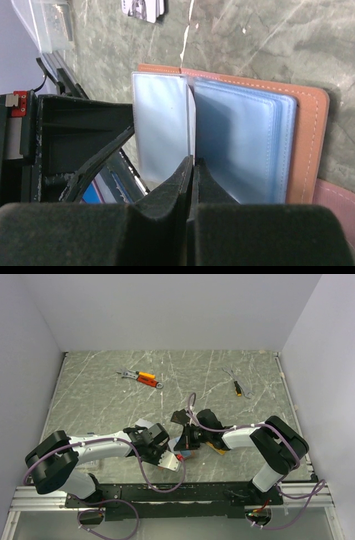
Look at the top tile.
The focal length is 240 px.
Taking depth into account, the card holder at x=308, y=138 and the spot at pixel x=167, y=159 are 5 in apart.
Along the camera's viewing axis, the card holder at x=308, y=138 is 4 in out.
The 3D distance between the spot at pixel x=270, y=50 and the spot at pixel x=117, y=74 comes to 8 in.
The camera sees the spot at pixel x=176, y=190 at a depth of 4 in.
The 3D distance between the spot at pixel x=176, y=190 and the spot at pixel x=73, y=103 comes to 5 in.
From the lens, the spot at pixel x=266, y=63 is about 4 in away.
